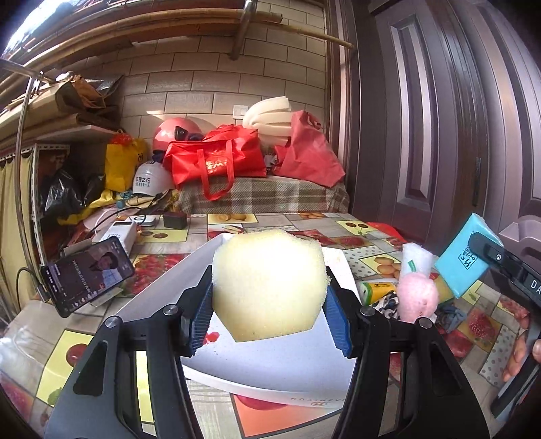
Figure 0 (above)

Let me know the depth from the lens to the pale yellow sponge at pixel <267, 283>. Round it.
Roughly 0.10m.

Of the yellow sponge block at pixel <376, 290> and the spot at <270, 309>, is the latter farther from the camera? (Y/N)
N.

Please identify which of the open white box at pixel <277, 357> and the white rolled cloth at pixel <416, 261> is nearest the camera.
The open white box.

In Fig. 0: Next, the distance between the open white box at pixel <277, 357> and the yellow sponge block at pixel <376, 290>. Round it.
Roughly 0.15m.

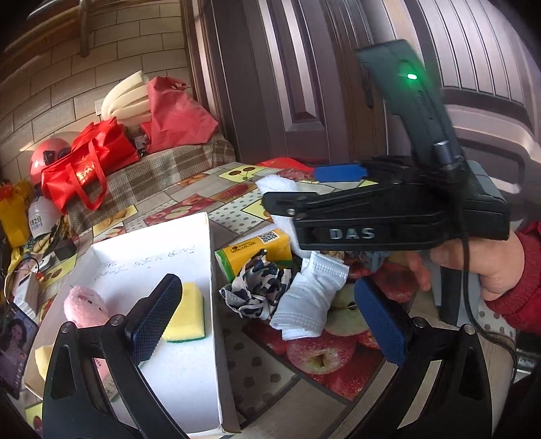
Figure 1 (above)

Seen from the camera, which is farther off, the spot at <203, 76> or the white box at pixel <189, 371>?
The spot at <203, 76>.

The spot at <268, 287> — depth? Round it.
Roughly 0.17m.

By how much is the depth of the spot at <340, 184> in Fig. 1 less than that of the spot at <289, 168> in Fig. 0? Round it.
0.45m.

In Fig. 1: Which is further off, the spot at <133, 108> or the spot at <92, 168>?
The spot at <133, 108>.

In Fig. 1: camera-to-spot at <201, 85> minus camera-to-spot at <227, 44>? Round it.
Roughly 0.15m.

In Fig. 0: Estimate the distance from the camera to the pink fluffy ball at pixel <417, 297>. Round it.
Roughly 0.17m.

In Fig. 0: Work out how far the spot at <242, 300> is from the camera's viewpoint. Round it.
Roughly 0.10m.

